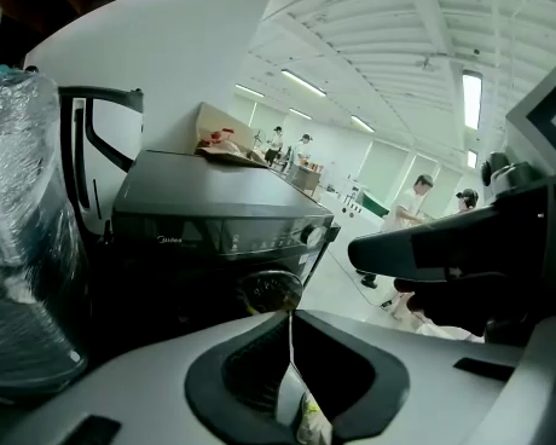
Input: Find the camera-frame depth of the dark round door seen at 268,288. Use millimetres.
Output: 489 millimetres
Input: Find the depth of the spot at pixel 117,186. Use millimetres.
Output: 856 millimetres
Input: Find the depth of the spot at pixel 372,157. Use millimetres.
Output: 5748 millimetres
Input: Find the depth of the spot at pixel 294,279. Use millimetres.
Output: 557 millimetres
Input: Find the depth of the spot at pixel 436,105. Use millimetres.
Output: 2164 millimetres
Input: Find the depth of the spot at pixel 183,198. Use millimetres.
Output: 366 millimetres
